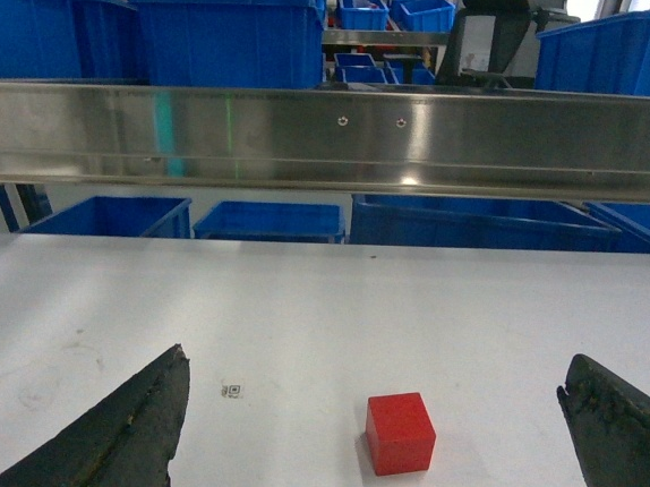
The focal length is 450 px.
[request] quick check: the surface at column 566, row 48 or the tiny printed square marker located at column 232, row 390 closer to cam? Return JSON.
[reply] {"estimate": "tiny printed square marker located at column 232, row 390"}
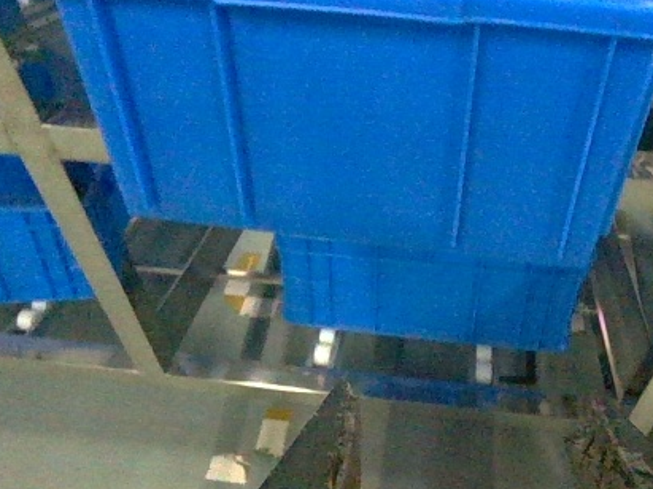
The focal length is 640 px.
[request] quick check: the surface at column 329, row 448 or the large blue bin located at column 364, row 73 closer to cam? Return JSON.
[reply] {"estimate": "surface at column 329, row 448"}
